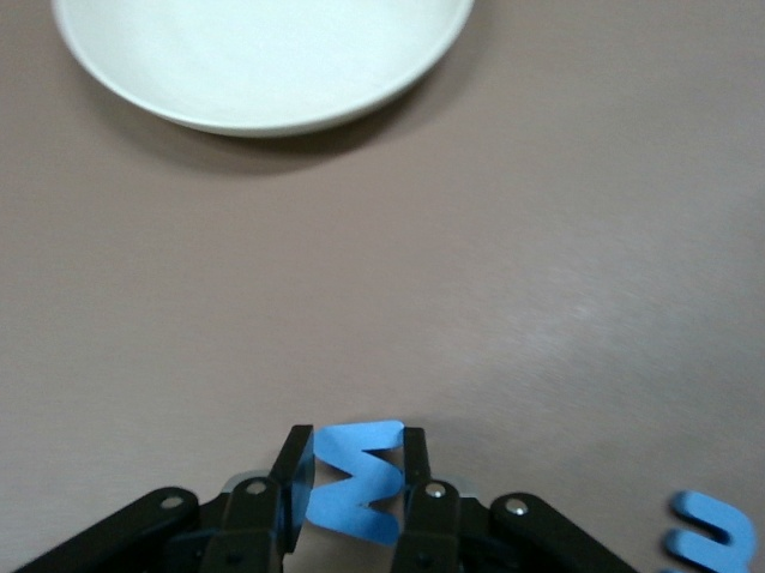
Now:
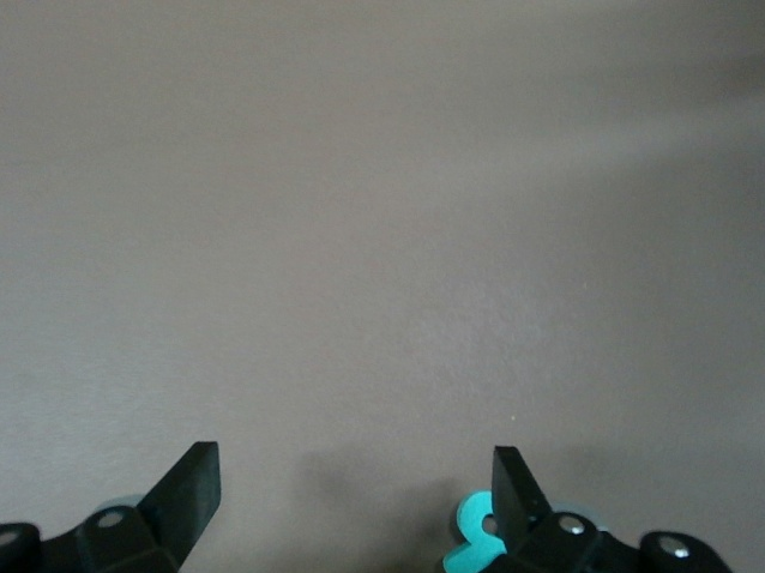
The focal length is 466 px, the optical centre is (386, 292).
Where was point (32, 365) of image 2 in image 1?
out of view
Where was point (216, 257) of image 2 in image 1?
out of view
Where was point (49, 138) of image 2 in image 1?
[178, 483]
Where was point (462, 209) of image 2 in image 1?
[746, 498]
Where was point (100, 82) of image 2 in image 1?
[222, 380]
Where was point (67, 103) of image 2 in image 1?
[188, 422]
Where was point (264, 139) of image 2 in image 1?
[463, 435]
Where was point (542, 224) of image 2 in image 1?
out of view
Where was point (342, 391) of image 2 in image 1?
out of view
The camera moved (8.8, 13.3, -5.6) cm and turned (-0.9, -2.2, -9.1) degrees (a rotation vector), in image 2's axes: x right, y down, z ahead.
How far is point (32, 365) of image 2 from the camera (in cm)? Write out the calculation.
Match in image 1: out of view, so can't triangulate
Estimated depth ≈ 19.5 cm
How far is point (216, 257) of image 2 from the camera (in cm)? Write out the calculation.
Match in image 1: out of view, so can't triangulate
Estimated depth ≈ 21.1 cm
